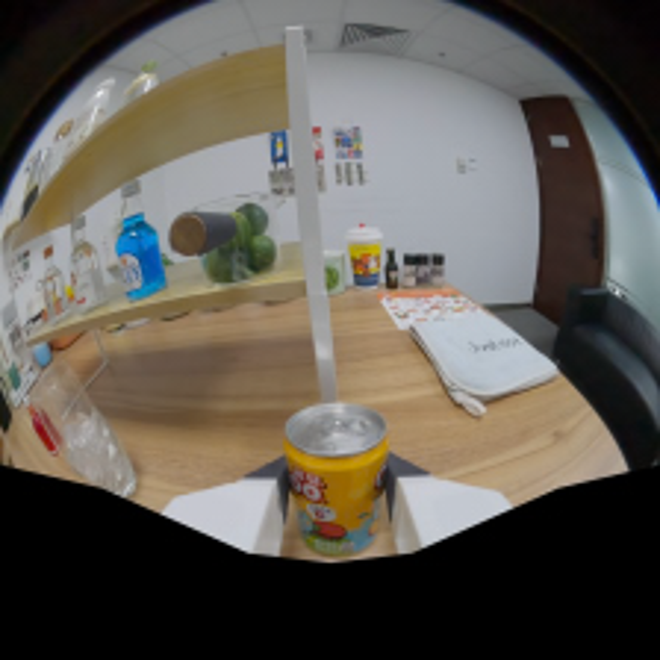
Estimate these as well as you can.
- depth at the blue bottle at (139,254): 146 mm
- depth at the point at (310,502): 103 mm
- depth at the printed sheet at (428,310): 485 mm
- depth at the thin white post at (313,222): 128 mm
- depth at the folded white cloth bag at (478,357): 292 mm
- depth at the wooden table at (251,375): 338 mm
